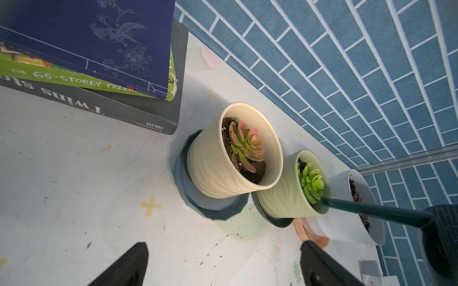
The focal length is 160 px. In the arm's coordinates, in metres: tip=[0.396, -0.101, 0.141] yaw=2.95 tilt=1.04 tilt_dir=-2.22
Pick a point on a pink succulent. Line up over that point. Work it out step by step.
Pink succulent: pixel (245, 144)
Where the gripper would land: (157, 236)
Gap right in the picture ≈ 0.063 m
Gap up in the picture ≈ 0.097 m
Picture right, in the arm's axes = (cos(yaw), sin(yaw)) = (cos(2.95), sin(2.95)) = (-0.982, 0.190)
Picture up, in the arm's axes = (-sin(yaw), cos(yaw)) = (-0.190, -0.982)
Move = gap right × picture right + gap up × picture up = 0.063 × (-0.982, 0.190) + 0.097 × (-0.190, -0.982) = (-0.080, -0.083) m
New position = tip + move = (0.396, -0.101) + (-0.080, -0.083) = (0.316, -0.184) m
Distance to move = √((-0.080)² + (-0.083)²) = 0.115 m
Lined up already (within 0.02 m)? 0.115 ≥ 0.02, so no
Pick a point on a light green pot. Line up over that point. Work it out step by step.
Light green pot: pixel (280, 198)
Where the gripper would land: (157, 236)
Gap right in the picture ≈ 0.164 m
Gap up in the picture ≈ 0.049 m
Picture right, in the arm's axes = (cos(yaw), sin(yaw)) = (cos(2.95), sin(2.95)) = (-0.982, 0.190)
Picture up, in the arm's axes = (-sin(yaw), cos(yaw)) = (-0.190, -0.982)
Move = gap right × picture right + gap up × picture up = 0.164 × (-0.982, 0.190) + 0.049 × (-0.190, -0.982) = (-0.170, -0.017) m
New position = tip + move = (0.396, -0.101) + (-0.170, -0.017) = (0.226, -0.118) m
Distance to move = √((-0.170)² + (-0.017)²) = 0.171 m
Lined up already (within 0.02 m)? 0.171 ≥ 0.02, so no
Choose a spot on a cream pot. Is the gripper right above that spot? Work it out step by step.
Cream pot: pixel (210, 168)
Where the gripper would land: (157, 236)
Gap right in the picture ≈ 0.028 m
Gap up in the picture ≈ 0.067 m
Picture right, in the arm's axes = (cos(yaw), sin(yaw)) = (cos(2.95), sin(2.95)) = (-0.982, 0.190)
Picture up, in the arm's axes = (-sin(yaw), cos(yaw)) = (-0.190, -0.982)
Move = gap right × picture right + gap up × picture up = 0.028 × (-0.982, 0.190) + 0.067 × (-0.190, -0.982) = (-0.040, -0.060) m
New position = tip + move = (0.396, -0.101) + (-0.040, -0.060) = (0.356, -0.161) m
Distance to move = √((-0.040)² + (-0.060)²) = 0.072 m
Lined up (within 0.02 m)? 0.072 ≥ 0.02, so no
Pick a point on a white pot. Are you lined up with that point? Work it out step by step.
White pot: pixel (346, 222)
Where the gripper would land: (157, 236)
Gap right in the picture ≈ 0.277 m
Gap up in the picture ≈ 0.016 m
Picture right, in the arm's axes = (cos(yaw), sin(yaw)) = (cos(2.95), sin(2.95)) = (-0.982, 0.190)
Picture up, in the arm's axes = (-sin(yaw), cos(yaw)) = (-0.190, -0.982)
Move = gap right × picture right + gap up × picture up = 0.277 × (-0.982, 0.190) + 0.016 × (-0.190, -0.982) = (-0.275, 0.037) m
New position = tip + move = (0.396, -0.101) + (-0.275, 0.037) = (0.121, -0.064) m
Distance to move = √((-0.275)² + 0.037²) = 0.277 m
Lined up (within 0.02 m)? 0.277 ≥ 0.02, so no
